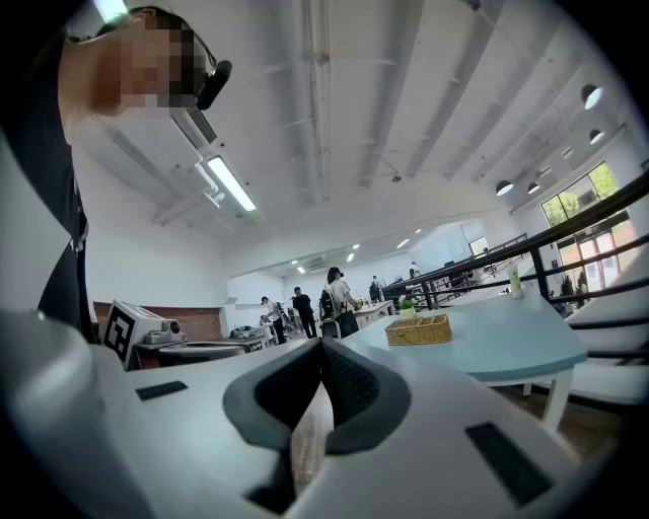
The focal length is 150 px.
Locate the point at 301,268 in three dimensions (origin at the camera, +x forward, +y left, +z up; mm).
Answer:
(5080, 758, -160)

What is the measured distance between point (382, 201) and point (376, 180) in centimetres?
51.7

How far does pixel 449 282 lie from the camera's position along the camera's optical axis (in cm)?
324.9

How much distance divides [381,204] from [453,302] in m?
2.966

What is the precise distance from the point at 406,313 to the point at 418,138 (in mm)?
3544

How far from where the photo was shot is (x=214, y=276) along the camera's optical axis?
2.945 m

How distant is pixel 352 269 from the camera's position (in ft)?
17.534

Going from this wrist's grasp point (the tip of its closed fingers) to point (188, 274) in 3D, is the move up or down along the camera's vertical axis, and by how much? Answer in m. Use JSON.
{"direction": "down", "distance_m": 0.141}

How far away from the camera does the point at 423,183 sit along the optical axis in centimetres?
357.4

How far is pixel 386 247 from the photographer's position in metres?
5.137

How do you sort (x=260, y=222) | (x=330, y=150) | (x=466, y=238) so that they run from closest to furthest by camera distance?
(x=330, y=150)
(x=260, y=222)
(x=466, y=238)

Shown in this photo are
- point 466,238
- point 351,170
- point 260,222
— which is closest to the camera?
point 351,170

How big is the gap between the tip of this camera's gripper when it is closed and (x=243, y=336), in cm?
264.2

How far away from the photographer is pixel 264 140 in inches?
70.22

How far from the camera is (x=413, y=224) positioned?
10.925 ft

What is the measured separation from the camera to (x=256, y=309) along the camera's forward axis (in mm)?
4360

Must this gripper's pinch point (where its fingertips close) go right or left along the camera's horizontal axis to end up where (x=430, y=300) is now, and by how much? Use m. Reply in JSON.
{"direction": "right", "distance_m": 1.349}

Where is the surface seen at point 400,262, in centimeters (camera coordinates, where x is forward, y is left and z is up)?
(527.1, -276.7, 4.9)

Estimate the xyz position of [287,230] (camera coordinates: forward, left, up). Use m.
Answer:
(3.388, 0.838, 0.746)

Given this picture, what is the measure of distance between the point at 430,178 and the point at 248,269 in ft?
17.849

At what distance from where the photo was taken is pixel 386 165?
292.7 centimetres

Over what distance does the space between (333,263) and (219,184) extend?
390.0cm

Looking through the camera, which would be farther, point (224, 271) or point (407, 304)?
point (224, 271)

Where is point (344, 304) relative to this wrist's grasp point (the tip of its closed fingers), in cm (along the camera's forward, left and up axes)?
(202.2, -29.0, -53.4)

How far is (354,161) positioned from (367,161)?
31.2 cm

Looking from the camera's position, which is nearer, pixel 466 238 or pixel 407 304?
pixel 407 304

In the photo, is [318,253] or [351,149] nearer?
[351,149]
